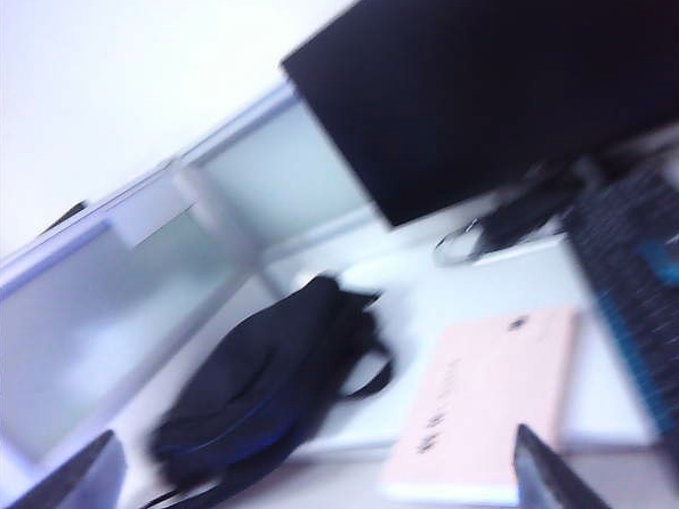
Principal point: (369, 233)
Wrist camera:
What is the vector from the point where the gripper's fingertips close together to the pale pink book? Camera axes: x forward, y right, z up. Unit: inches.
16.4, 5.3, -3.8

